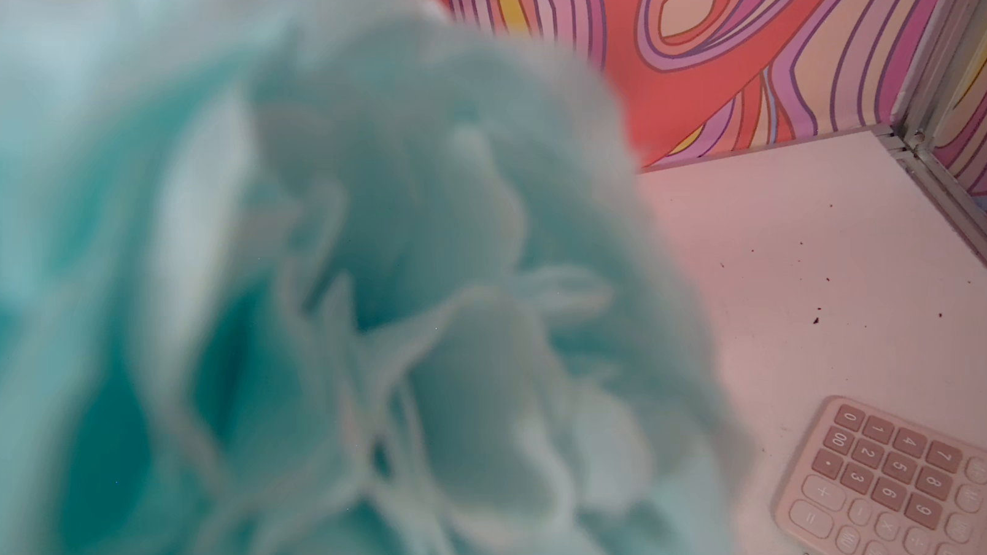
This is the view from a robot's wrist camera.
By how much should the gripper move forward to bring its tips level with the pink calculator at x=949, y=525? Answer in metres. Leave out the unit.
0.116

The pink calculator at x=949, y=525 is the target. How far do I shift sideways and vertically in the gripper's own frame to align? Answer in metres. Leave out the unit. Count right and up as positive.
[0.307, -0.158]

